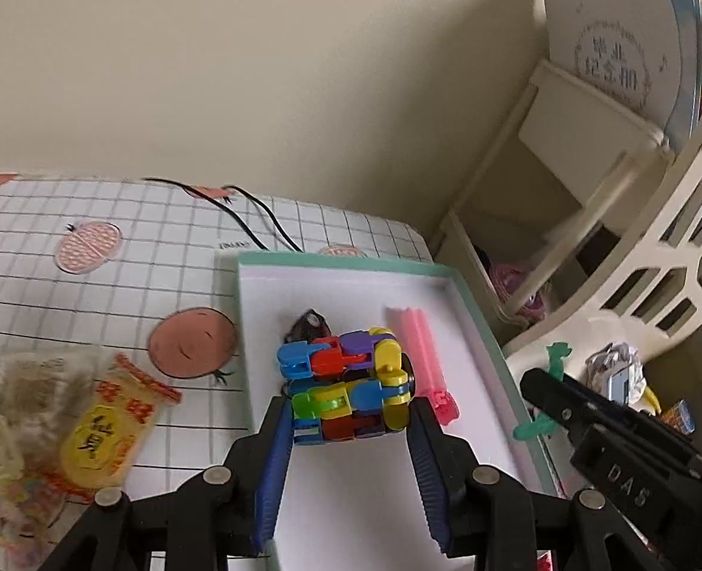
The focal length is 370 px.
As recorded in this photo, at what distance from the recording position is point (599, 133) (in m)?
0.285

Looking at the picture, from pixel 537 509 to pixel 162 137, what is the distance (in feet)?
1.443

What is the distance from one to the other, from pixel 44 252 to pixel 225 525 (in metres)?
0.323

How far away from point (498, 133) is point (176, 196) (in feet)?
1.371

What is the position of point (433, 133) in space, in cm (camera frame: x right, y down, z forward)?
(11.0, -20.4, 45.0)

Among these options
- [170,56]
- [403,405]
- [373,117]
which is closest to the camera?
[403,405]

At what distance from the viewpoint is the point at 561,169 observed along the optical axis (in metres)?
0.340

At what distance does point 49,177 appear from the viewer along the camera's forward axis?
304 millimetres

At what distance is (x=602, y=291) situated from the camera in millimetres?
281

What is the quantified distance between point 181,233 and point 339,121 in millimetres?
223

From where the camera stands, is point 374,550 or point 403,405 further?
point 374,550

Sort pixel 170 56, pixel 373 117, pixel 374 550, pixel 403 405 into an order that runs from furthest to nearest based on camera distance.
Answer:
1. pixel 373 117
2. pixel 170 56
3. pixel 374 550
4. pixel 403 405

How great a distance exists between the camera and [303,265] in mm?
326

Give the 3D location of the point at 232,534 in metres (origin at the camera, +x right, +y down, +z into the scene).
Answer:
(-0.025, 0.051, 0.060)

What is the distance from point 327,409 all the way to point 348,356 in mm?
19

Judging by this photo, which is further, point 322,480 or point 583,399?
point 322,480

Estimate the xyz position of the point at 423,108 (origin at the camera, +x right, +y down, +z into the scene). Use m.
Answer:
(0.092, -0.226, 0.421)

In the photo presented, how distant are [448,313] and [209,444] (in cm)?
26.5

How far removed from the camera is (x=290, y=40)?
308mm

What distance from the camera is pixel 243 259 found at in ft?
0.960

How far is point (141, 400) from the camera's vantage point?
18.9cm

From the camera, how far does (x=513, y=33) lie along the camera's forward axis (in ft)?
1.103

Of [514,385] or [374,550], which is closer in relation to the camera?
[374,550]
